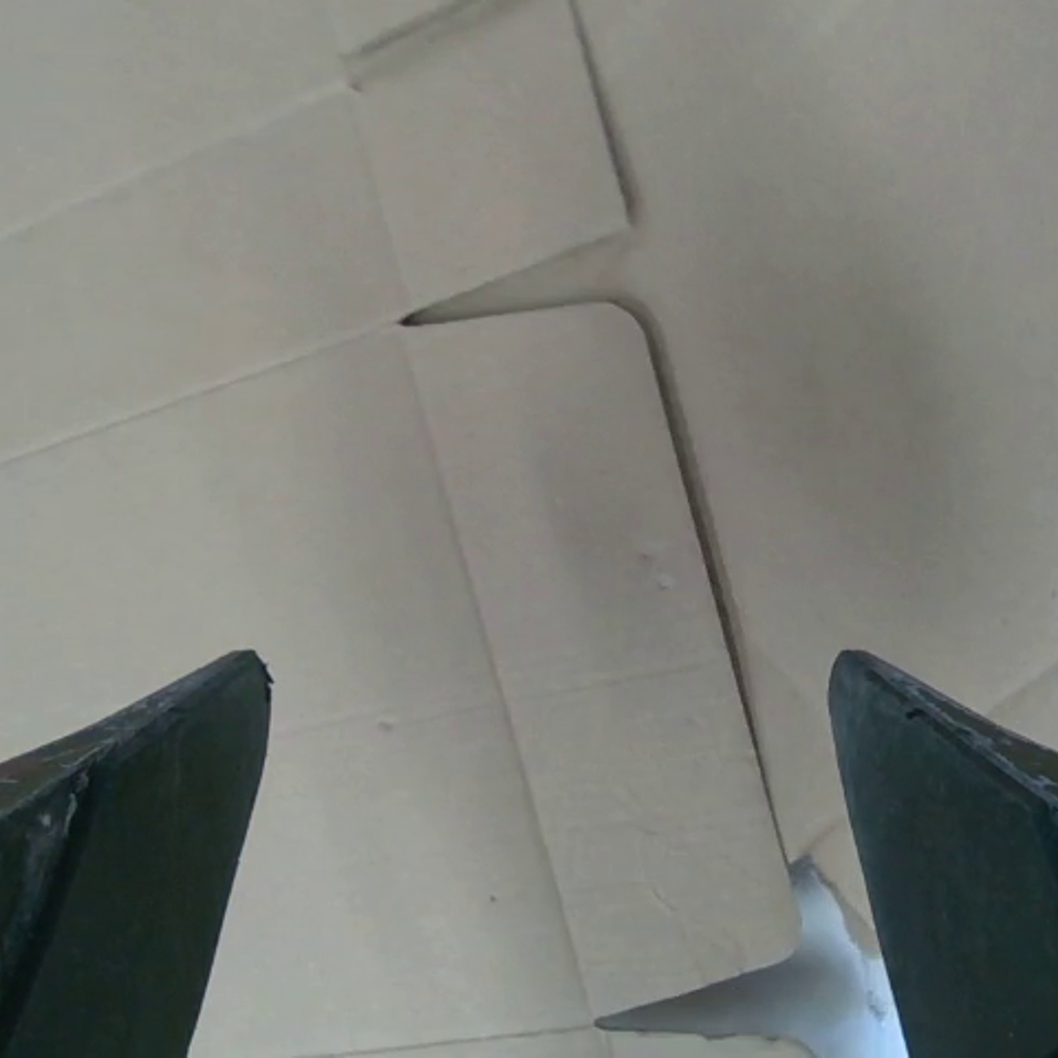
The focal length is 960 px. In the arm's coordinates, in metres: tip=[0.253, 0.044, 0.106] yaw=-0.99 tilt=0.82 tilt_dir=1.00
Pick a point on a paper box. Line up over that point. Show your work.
Paper box: at (541, 510)
Going straight down, the gripper lands at: (690, 583)
Gap right in the picture: about -0.036 m
Gap up in the picture: about 0.016 m
Picture right, in the arm's axes = (cos(yaw), sin(yaw)) = (cos(-0.99), sin(-0.99)) = (0.549, -0.836)
Picture up, in the arm's axes = (-sin(yaw), cos(yaw)) = (0.836, 0.549)
Move = gap right * picture right + gap up * picture up = -0.036 * (0.549, -0.836) + 0.016 * (0.836, 0.549) = (-0.006, 0.039) m
Goal = tip + move = (0.253, 0.044) + (-0.006, 0.039) = (0.247, 0.083) m
Length of the move = sqrt((-0.006)^2 + 0.039^2) = 0.039 m
Already lined up (within 0.02 m)? 0.039 >= 0.02, so no
